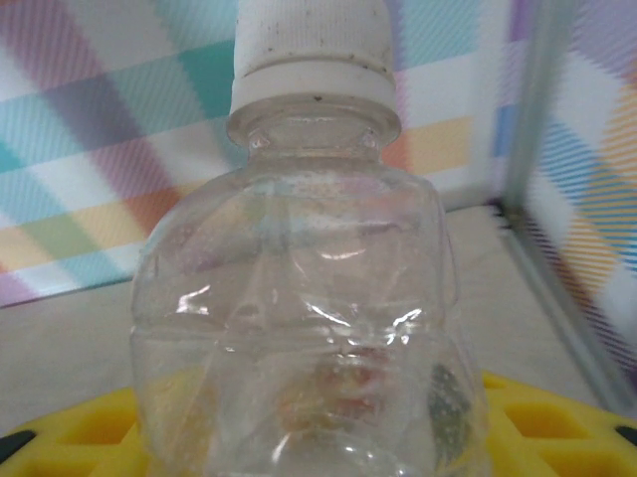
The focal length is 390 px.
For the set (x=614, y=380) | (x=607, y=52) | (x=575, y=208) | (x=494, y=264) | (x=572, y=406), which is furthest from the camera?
(x=494, y=264)

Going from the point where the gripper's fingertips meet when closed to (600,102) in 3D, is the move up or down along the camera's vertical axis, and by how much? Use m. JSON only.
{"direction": "up", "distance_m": 0.186}

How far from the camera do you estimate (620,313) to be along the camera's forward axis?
46.7 cm

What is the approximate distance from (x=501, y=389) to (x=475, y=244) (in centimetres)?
56.5

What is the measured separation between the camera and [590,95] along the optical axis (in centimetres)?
43.7

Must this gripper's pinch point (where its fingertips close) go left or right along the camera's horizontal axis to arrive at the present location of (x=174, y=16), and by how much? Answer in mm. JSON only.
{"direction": "left", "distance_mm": 153}

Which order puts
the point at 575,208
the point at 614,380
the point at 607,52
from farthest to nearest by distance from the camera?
the point at 575,208 → the point at 614,380 → the point at 607,52

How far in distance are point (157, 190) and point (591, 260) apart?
607 mm

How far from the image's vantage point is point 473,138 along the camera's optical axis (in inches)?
22.70

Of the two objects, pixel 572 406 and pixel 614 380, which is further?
pixel 614 380

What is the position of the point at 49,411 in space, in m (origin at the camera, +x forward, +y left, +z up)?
(0.557, 0.381, -0.248)

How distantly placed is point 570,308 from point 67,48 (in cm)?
70.1

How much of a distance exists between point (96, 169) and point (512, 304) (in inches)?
23.67

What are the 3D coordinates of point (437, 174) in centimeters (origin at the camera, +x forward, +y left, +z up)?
(61.6, -19.5, 10.4)

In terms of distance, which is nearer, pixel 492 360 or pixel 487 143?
pixel 492 360

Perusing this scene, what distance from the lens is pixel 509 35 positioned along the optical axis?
47.4 centimetres

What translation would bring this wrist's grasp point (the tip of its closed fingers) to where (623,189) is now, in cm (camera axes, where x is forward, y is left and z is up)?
(32.8, -33.5, 9.0)

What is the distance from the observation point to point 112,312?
66.2 centimetres

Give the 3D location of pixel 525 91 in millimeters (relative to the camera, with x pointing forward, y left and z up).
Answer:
(508, -277, 194)

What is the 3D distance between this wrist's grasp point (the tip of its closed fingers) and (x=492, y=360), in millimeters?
456

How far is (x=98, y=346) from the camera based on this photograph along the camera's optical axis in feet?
2.029

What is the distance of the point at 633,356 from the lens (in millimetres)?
462

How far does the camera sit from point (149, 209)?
1.987ft

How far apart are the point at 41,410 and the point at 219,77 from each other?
53.4 centimetres

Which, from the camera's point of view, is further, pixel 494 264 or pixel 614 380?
pixel 494 264

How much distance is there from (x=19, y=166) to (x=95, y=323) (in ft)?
0.896

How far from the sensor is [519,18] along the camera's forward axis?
461mm
